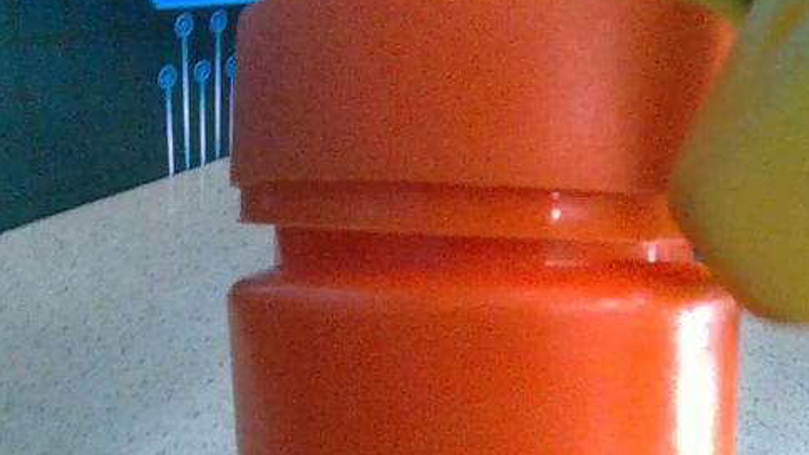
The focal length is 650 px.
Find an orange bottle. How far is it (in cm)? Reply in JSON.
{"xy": [486, 338], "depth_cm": 4.4}
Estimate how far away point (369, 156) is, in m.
0.046
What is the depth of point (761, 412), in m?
0.475
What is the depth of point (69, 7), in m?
0.428
